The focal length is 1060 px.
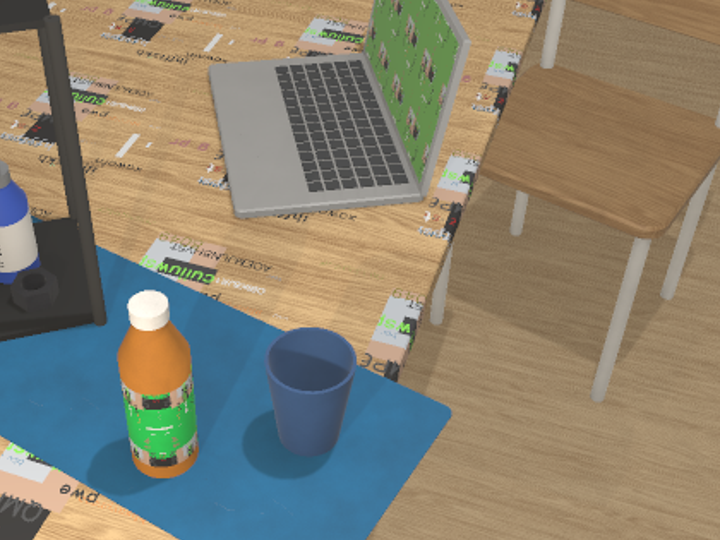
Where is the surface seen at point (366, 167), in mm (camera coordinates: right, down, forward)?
(6, -115, 1191)

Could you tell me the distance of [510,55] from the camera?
4.636ft

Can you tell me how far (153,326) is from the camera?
775 millimetres

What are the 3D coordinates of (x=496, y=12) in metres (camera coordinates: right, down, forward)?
(0.189, -0.358, 1.500)

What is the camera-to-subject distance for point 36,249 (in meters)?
1.038

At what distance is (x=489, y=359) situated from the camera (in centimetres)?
227.9

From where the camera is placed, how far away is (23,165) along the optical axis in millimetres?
1188

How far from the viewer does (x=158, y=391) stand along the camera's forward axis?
80.2cm

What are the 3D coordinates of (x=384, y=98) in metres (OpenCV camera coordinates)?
(0.030, -0.207, 1.288)

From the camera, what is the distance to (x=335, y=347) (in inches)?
34.83

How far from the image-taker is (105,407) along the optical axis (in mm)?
926

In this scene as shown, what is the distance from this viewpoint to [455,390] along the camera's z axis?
2208 millimetres
